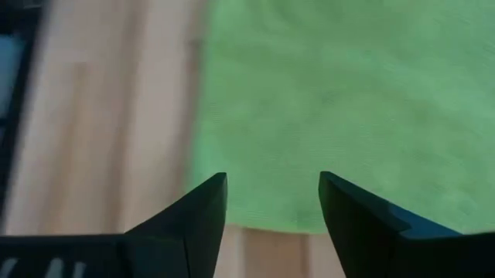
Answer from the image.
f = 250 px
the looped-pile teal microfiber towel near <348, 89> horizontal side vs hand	right
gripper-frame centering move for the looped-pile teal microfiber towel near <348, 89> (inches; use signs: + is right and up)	2.4, 1.0
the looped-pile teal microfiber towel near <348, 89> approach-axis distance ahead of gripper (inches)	3.4
